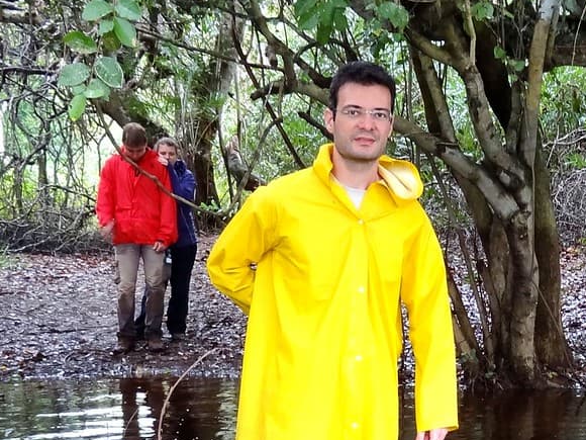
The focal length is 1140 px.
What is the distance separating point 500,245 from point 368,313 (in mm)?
4399

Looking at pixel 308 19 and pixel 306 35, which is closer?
pixel 308 19

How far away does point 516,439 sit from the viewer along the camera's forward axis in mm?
6985

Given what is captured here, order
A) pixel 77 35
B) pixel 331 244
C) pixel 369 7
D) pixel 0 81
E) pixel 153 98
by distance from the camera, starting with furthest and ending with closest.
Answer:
pixel 153 98, pixel 0 81, pixel 369 7, pixel 331 244, pixel 77 35

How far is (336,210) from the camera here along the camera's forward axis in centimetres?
411

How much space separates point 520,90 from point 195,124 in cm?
646

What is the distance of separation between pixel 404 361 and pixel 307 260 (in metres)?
5.68

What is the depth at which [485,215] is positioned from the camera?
329 inches

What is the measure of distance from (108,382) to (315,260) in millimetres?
5497

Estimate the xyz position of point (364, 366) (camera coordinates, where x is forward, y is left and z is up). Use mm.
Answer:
(4091, -254, -525)

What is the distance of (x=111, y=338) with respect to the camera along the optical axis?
10878 millimetres

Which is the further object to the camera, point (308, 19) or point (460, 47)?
point (460, 47)

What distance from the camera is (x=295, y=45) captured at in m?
13.0

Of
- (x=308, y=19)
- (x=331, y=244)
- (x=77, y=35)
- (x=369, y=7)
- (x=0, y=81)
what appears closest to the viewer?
(x=77, y=35)

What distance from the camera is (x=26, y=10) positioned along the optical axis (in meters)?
6.85

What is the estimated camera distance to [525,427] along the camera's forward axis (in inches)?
290

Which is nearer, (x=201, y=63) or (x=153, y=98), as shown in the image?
(x=201, y=63)

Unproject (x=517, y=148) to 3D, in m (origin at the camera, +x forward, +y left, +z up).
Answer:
(8.00, -1.58, 0.51)

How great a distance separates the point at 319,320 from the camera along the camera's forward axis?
410cm

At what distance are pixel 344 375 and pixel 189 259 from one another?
252 inches

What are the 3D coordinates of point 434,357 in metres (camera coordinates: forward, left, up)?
(4.22, -0.53, -0.51)

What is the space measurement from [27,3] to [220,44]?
1762 millimetres

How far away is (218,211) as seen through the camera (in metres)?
8.71
